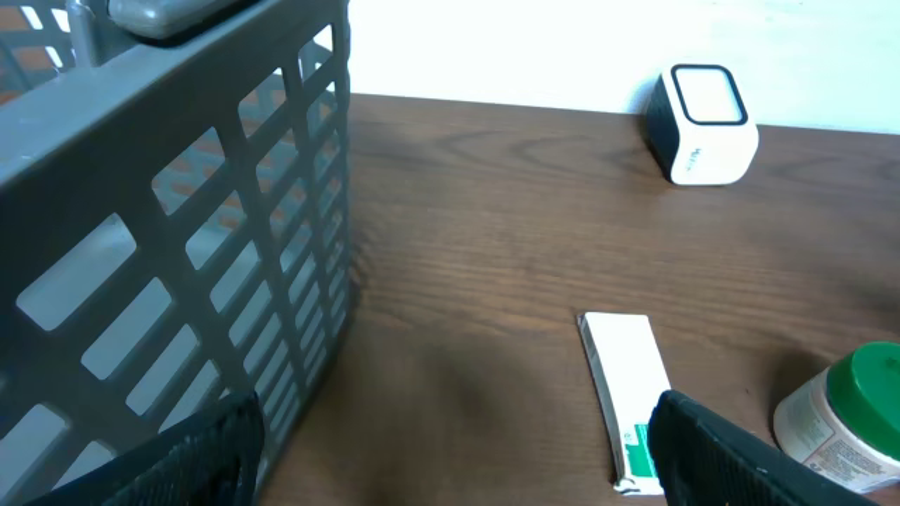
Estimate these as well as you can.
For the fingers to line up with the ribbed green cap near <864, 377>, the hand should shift 233 millimetres right.
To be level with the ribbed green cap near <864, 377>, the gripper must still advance 129 millimetres.
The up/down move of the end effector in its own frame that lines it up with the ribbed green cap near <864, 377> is 103 millimetres down.
